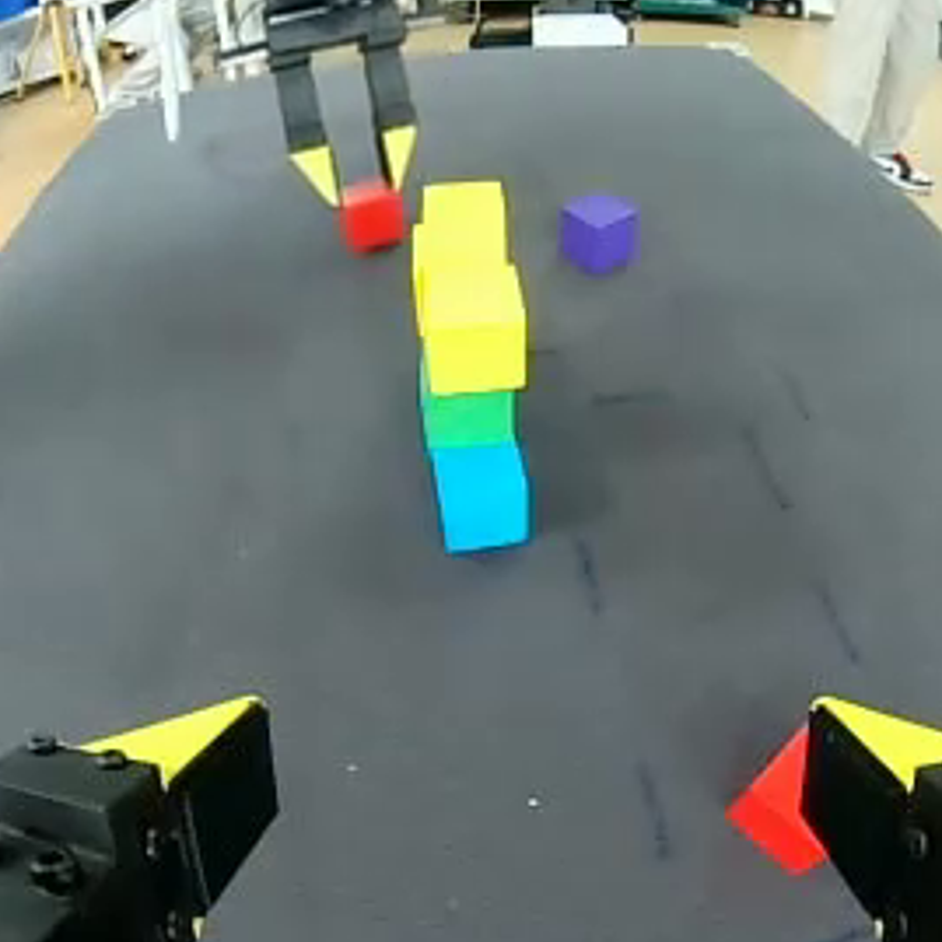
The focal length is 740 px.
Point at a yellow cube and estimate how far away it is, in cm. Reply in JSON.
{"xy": [478, 316], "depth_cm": 21.7}
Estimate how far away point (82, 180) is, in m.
0.516
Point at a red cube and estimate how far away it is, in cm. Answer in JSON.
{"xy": [369, 204], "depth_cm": 39.0}
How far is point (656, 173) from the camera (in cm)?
48.0
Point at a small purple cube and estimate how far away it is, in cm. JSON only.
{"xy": [593, 222], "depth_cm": 37.6}
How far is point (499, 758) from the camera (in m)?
0.214
